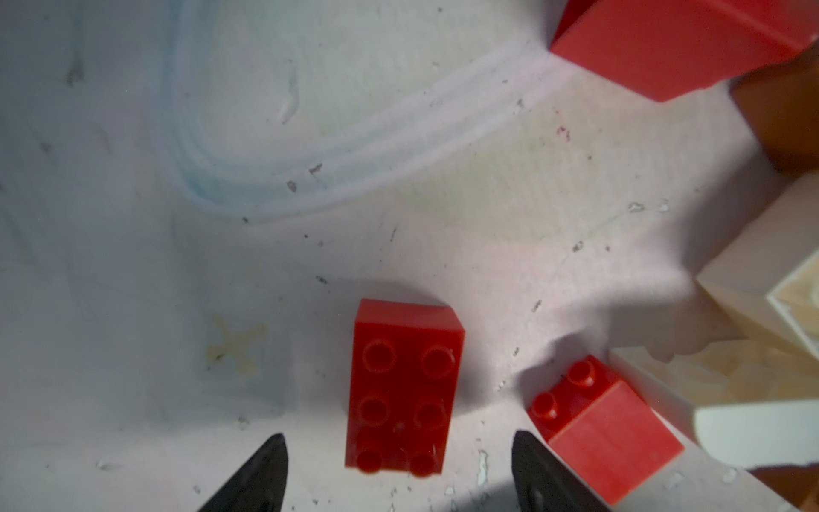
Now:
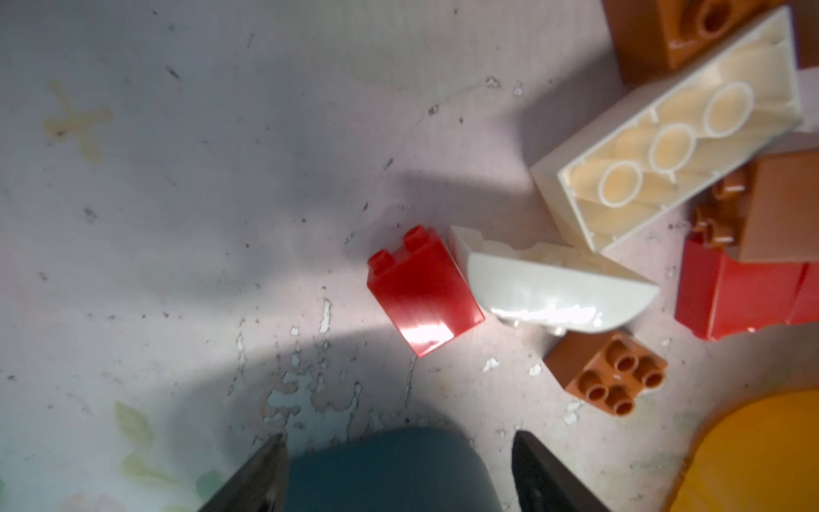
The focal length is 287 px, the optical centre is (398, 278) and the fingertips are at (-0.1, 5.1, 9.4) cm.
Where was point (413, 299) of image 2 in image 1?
[602, 448]
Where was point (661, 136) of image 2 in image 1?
out of view
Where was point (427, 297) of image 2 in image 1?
[619, 443]
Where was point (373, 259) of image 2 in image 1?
[533, 403]
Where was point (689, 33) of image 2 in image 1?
out of view
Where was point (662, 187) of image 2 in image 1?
out of view
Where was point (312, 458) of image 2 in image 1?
out of view
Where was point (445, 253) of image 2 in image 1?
[628, 390]
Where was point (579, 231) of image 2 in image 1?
[794, 338]
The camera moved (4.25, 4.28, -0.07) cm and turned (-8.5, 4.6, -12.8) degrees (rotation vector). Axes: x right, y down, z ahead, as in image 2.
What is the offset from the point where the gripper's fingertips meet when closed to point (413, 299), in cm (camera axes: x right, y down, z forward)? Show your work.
Match in image 1: (602, 448)
Lens distortion: small
Corrected for the turn = (602, 448) rotated by (8.5, -4.6, 12.8) degrees = (523, 422)
Parallax in y = 422 - 299 = 123 px
Pixels from centre = 422 - 278 = 144 px
Depth = (focal length * move down - pixels from centre * move ahead) / parallax = (287 * 4.28 - 144 * (-0.07)) / 123 = (1228.36 - (-10.08)) / 123 = 1238.44 / 123 = 10.1 cm
Right of the camera = (x - centre x) * depth / focal length = (413 - 398) * 10.1 / 287 = 0.5 cm
Down from the camera = (y - centre y) * depth / focal length = (299 - 278) * 10.1 / 287 = 0.7 cm
Offset = (right, down, depth) - fingertips = (0.5, 0.7, 10.1) - (-0.1, 5.1, 9.4) = (0.6, -4.4, 0.7) cm
Would the fingertips close on that exact spot? no
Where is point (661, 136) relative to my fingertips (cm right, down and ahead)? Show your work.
Match in image 1: out of view, so can't triangulate
Depth ~ 8.5 cm
Right of the camera ~ 7.8 cm
Down from the camera ~ -4.0 cm
Offset = (right, down, depth) - fingertips = (7.8, -4.0, 8.5) - (-0.1, 5.1, 9.4) = (7.9, -9.1, -0.9) cm
Would the fingertips close on that exact spot? no
